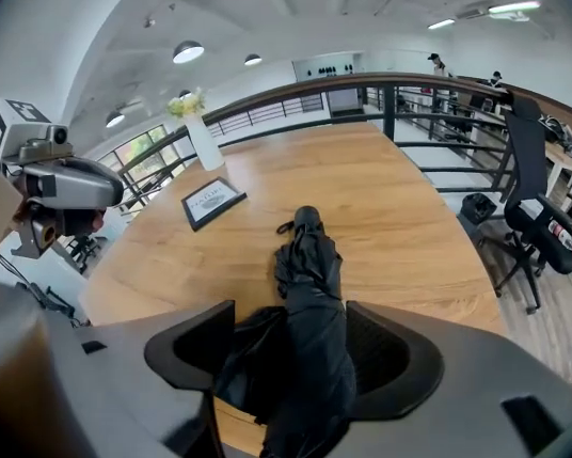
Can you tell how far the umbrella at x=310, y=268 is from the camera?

I'd estimate 161 mm.

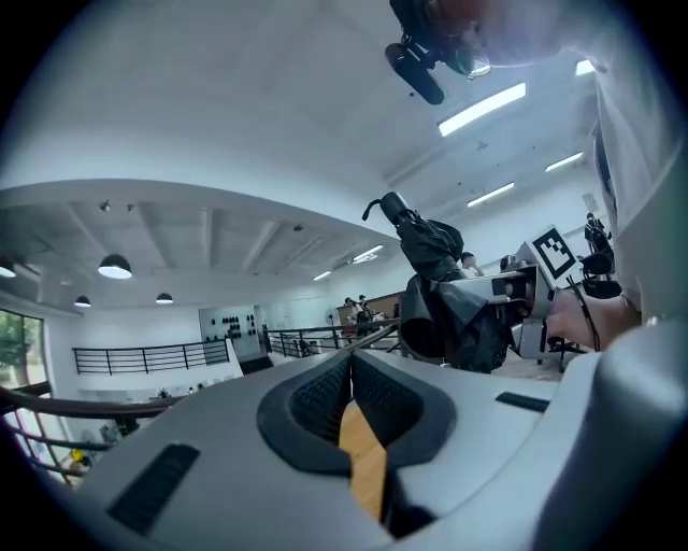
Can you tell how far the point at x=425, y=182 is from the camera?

I'd estimate 3270 mm.

